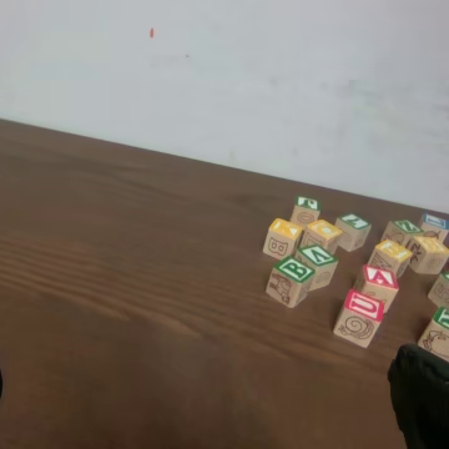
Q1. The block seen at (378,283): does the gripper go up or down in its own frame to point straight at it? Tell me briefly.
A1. Go down.

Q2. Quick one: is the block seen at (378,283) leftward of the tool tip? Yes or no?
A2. No.

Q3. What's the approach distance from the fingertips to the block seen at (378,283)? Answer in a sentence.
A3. Ignoring sideways offset, the block seen at (378,283) is ahead of the fingertips along the tool axis by 0.235 m.

